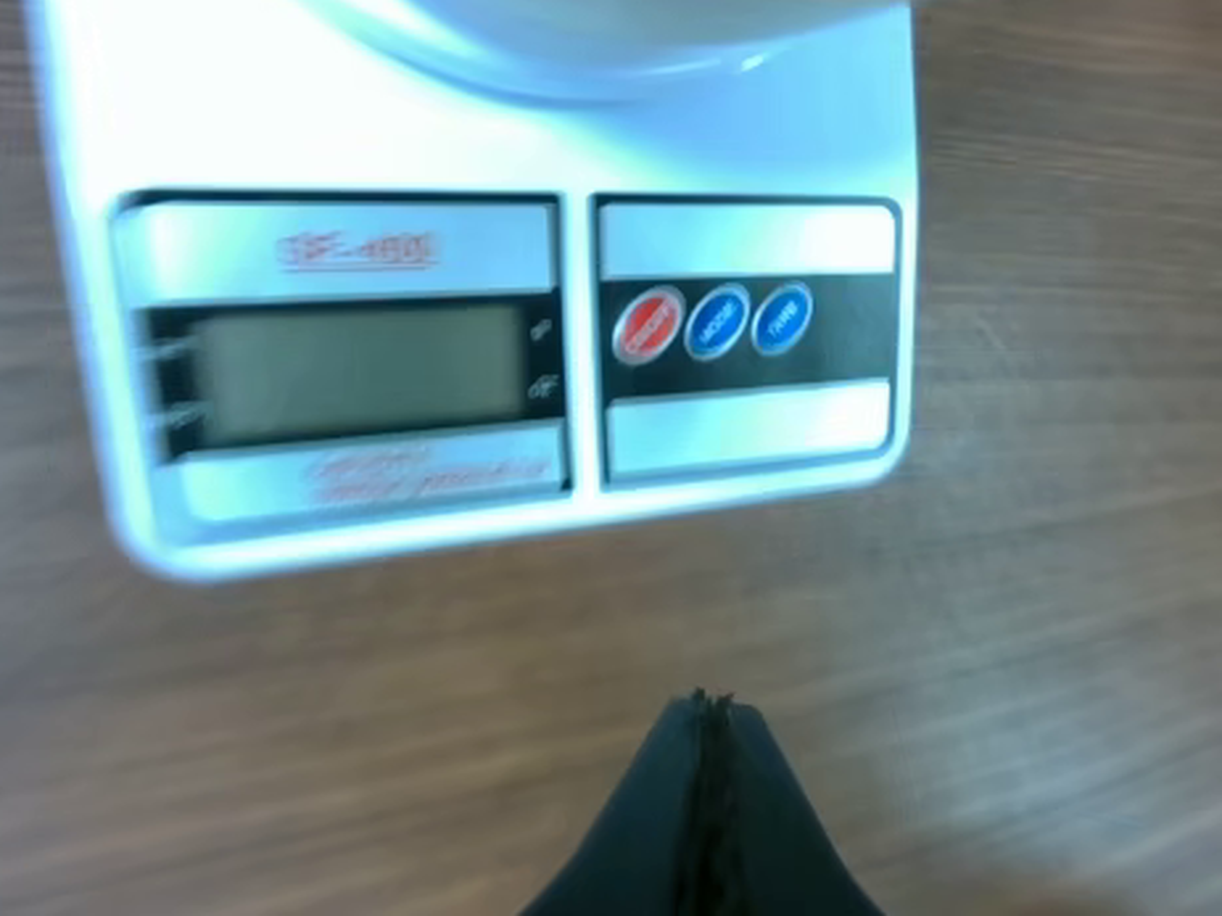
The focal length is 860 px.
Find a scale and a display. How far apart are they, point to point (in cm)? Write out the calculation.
Scale: pixel (476, 312), depth ≈ 15.0 cm
Display: pixel (312, 373), depth ≈ 14.1 cm
Offset across the image ≈ 2.7 cm
Depth offset = 15.0 - 14.1 = 0.9 cm
Total distance = √(offset across the image² + depth offset²) = √(2.7² + 0.9²) = 2.8 cm
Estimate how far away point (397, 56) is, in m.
0.137
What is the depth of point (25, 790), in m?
0.145
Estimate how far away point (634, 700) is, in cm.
18.8
